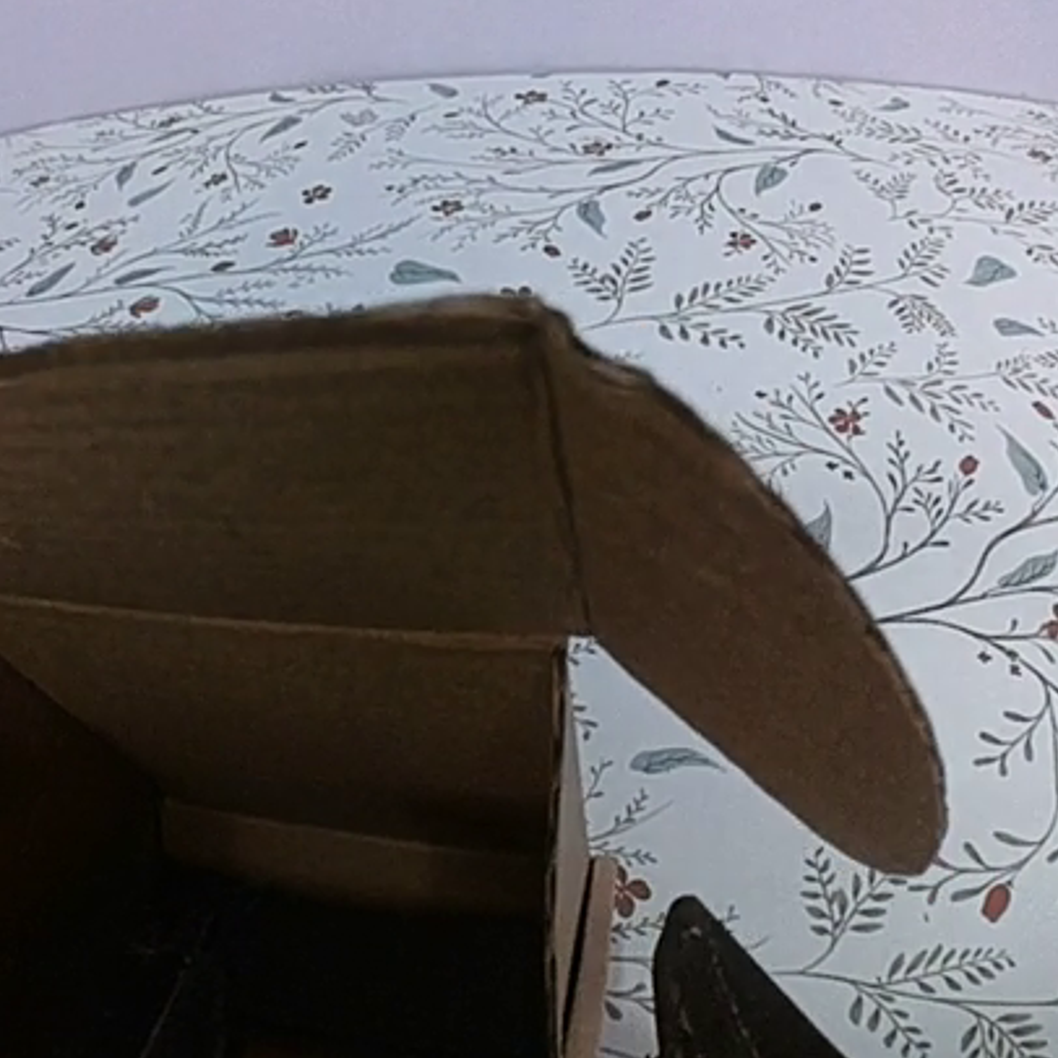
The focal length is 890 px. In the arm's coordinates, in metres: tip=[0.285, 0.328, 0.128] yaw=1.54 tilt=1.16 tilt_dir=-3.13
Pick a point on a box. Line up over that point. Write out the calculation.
Box: pixel (256, 579)
Going straight down, the gripper lands at: (494, 1045)
Error right in the image ≈ -0.016 m
Error up in the image ≈ 0.032 m
Image right, in the arm's axes = (cos(yaw), sin(yaw)) = (cos(1.54), sin(1.54)) = (0.031, 1.000)
Image up, in the arm's axes = (-sin(yaw), cos(yaw)) = (-1.000, 0.031)
Move = error right × image right + error up × image up = -0.016 × (0.031, 1.000) + 0.032 × (-1.000, 0.031) = (-0.032, -0.015) m
New position = tip + move = (0.285, 0.328) + (-0.032, -0.015) = (0.253, 0.313) m
Length of the move = √((-0.032)² + (-0.015)²) = 0.035 m
Lined up before the move (within 0.02 m)? 0.035 ≥ 0.02, so no
